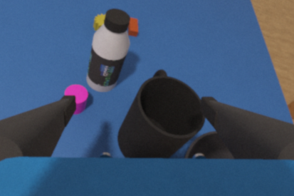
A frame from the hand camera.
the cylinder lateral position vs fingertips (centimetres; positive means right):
-7
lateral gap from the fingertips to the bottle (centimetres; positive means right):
-3
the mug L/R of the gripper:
right
